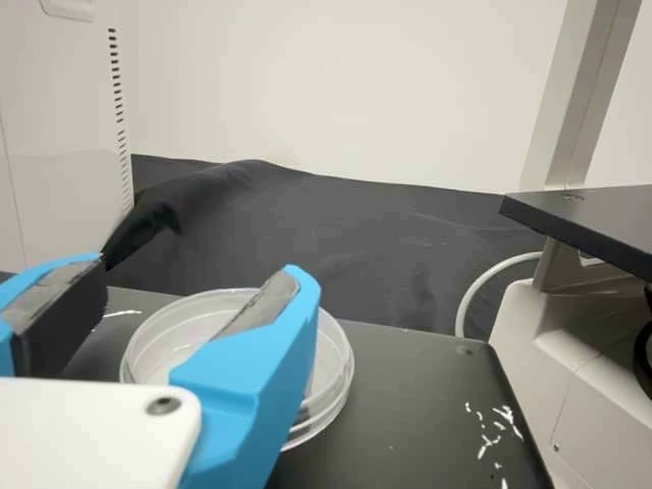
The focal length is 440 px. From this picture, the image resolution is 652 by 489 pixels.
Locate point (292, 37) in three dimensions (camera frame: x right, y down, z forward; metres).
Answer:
(-0.080, -0.485, 1.049)

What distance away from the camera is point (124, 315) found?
9.31 inches

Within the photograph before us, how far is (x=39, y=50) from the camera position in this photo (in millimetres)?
354

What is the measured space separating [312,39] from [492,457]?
104.6cm

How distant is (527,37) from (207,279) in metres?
0.917

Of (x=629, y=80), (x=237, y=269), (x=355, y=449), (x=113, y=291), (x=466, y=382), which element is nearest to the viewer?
(x=355, y=449)

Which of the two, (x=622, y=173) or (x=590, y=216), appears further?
(x=622, y=173)

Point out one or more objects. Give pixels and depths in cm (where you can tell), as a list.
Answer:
- clear petri dish (331, 359)
- black tray (428, 406): 19.3 cm

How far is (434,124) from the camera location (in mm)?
1108

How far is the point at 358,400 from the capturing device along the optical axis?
0.193 m

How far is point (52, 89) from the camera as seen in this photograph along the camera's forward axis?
0.381 meters

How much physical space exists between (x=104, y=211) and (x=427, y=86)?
81.5 cm

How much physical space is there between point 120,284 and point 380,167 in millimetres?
816

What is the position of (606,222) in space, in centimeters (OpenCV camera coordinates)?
(14.2, -1.1, 22.8)

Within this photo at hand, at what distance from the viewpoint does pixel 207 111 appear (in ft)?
3.721

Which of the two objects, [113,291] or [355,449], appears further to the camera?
[113,291]

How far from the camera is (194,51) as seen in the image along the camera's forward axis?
1.078 metres

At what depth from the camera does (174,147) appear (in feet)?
3.880
